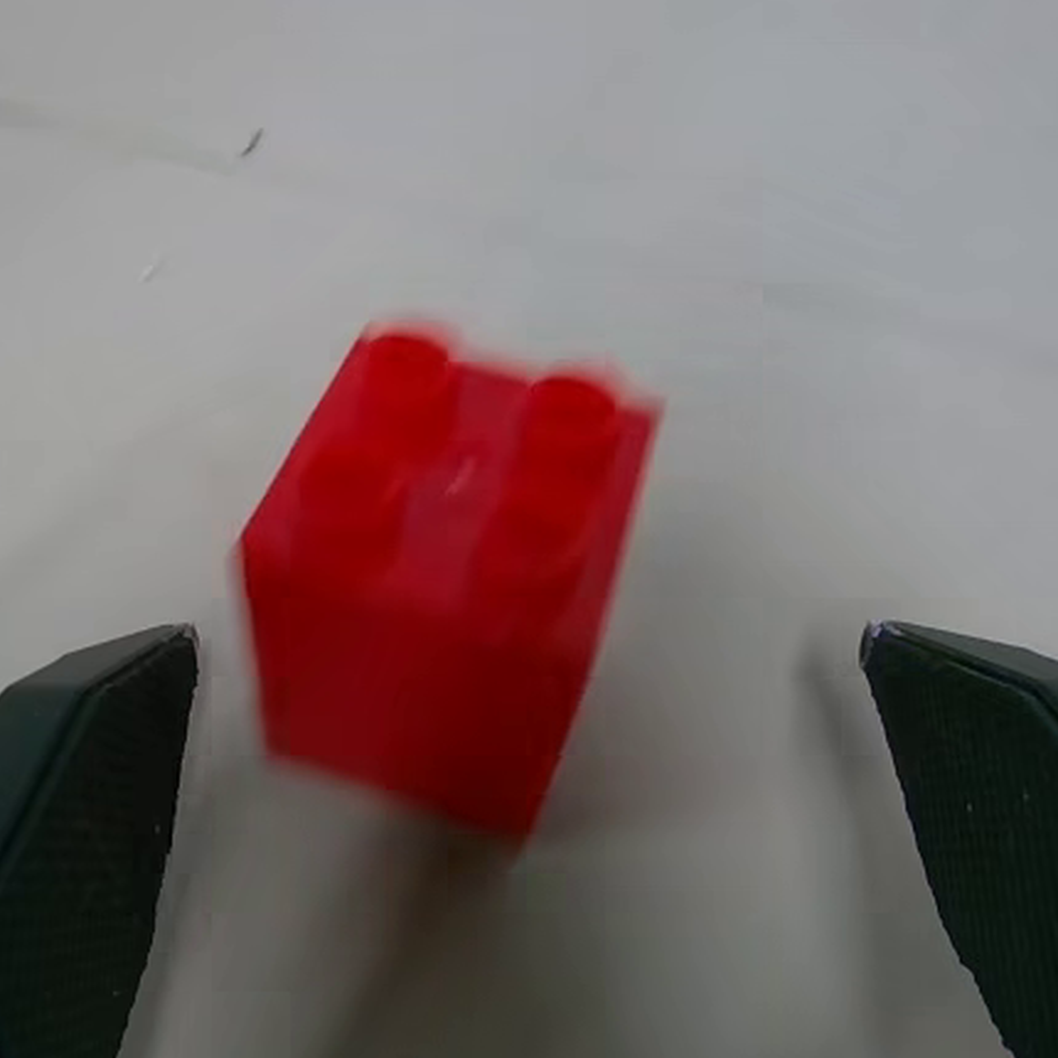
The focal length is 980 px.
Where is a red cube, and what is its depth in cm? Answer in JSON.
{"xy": [434, 535], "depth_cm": 8.5}
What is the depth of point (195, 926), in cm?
9.5
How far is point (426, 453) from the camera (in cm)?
9.0
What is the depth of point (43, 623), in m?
0.115
